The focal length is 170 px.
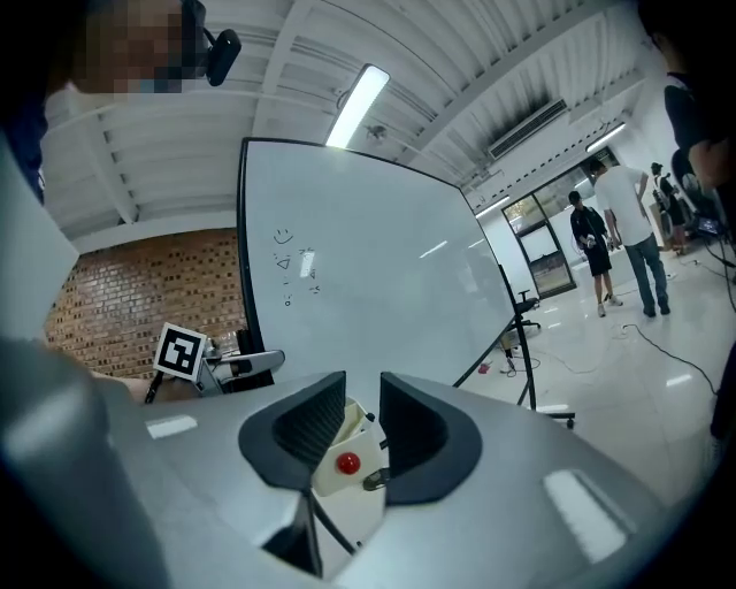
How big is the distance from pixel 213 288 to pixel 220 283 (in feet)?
0.24

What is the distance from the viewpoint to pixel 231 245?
1.40 m

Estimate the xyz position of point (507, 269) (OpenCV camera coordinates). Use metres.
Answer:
(2.923, -0.458, 3.045)

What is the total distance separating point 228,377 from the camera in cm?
18.7

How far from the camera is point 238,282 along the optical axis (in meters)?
1.36

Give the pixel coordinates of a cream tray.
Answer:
[345, 459]

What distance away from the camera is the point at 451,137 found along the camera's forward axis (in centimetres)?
150.5

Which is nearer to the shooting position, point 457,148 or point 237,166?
point 237,166

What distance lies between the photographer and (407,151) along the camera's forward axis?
1.64 meters

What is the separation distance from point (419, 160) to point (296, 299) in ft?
7.28

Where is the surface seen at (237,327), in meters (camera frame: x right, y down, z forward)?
(-1.091, 0.299, 1.250)

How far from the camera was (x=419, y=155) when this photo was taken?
1616 mm

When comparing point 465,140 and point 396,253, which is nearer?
point 396,253

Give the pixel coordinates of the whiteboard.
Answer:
(381, 266)

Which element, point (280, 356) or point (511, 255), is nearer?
point (280, 356)

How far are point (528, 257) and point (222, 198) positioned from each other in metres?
5.05

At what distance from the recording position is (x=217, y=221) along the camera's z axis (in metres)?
1.35

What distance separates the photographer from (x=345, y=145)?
1.09 m

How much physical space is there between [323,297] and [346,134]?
1325 mm
